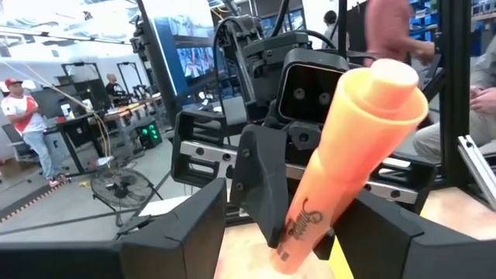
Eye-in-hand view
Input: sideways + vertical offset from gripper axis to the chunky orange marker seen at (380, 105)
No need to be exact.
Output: The offset is 2 cm to the right and 5 cm up.
